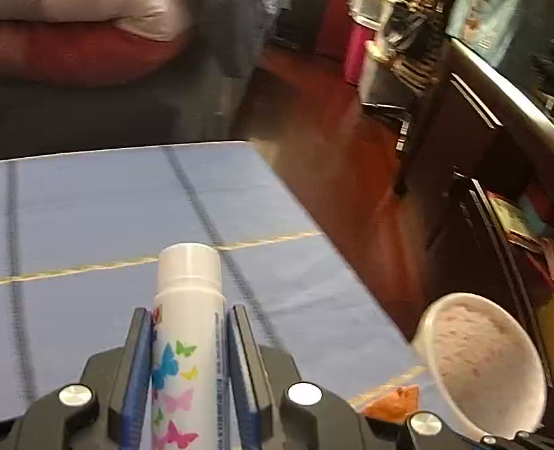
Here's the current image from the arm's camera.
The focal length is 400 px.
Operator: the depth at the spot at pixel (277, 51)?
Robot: 244.4 centimeters or so.
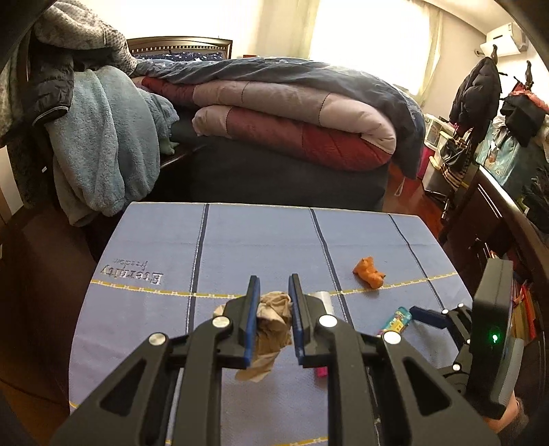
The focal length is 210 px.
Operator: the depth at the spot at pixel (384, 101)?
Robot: 33.7 centimeters or so.
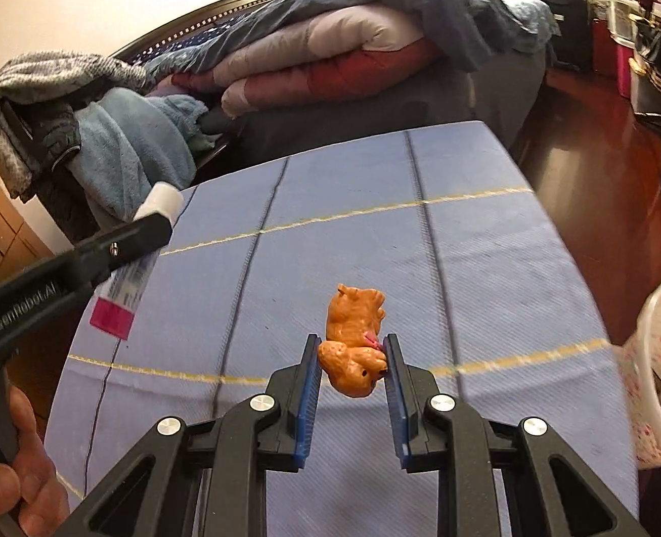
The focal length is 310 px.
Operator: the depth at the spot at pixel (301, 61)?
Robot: 47.9 centimeters or so.
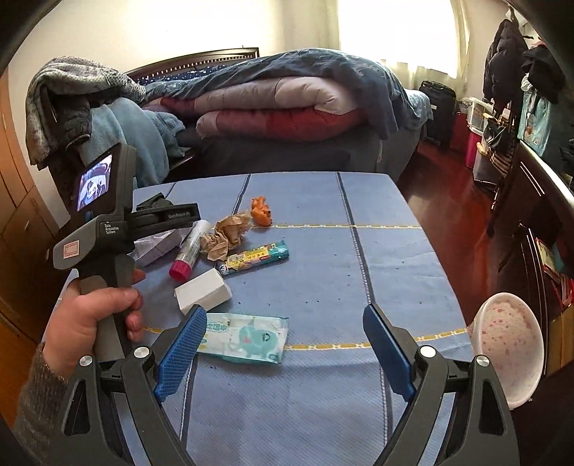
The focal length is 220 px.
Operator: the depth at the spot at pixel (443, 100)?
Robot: 144.3 centimeters or so.
